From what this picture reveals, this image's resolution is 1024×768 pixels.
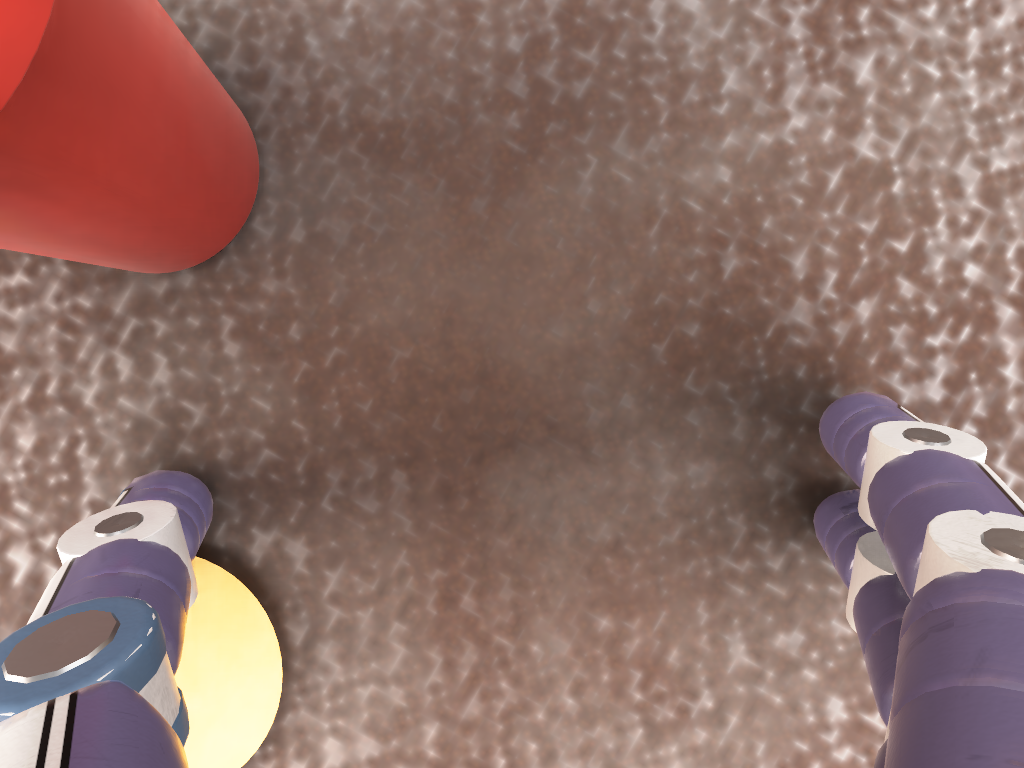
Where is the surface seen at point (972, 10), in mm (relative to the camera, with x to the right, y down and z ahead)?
(109, -88, 133)

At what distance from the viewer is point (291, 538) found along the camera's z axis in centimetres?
13.2

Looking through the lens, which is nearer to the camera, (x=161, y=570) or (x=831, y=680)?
(x=161, y=570)

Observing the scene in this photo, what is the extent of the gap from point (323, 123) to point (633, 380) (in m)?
0.095

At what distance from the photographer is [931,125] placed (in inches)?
5.22

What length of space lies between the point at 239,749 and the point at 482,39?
6.79 inches

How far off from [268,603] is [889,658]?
0.406ft

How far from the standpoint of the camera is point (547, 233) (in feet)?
0.434

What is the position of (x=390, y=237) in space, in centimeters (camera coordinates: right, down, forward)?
(-2.9, -3.4, 13.2)

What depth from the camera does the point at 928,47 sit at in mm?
133

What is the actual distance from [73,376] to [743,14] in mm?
179

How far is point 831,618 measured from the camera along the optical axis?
5.20 inches

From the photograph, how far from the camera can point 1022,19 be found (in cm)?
13.3

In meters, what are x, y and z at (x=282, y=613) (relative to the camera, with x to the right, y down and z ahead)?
(-0.054, 0.054, 0.132)

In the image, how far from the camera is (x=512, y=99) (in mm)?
132

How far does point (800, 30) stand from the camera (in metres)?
0.133

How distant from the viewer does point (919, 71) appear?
133 mm

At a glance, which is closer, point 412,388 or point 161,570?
point 161,570

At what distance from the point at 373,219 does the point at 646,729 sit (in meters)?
0.136

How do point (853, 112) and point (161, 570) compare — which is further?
point (853, 112)

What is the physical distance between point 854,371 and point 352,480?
4.75 inches
